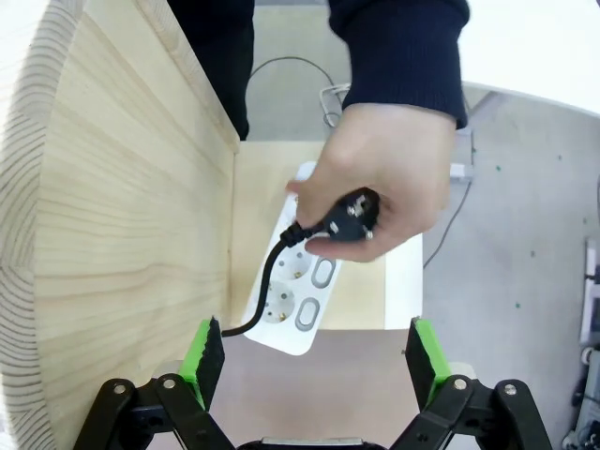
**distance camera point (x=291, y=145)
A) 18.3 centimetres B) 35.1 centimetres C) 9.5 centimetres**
B)

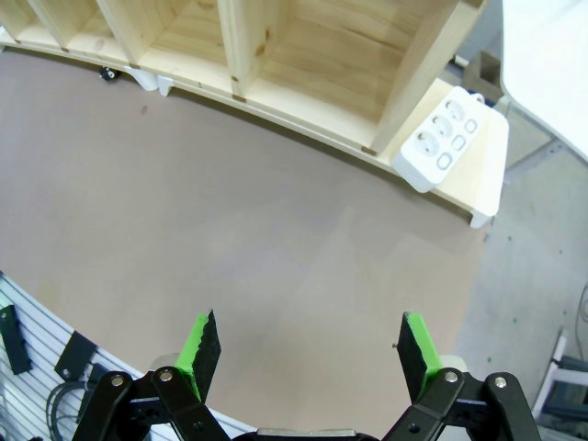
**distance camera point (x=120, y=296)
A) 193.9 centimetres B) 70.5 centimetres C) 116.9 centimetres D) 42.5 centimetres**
D)

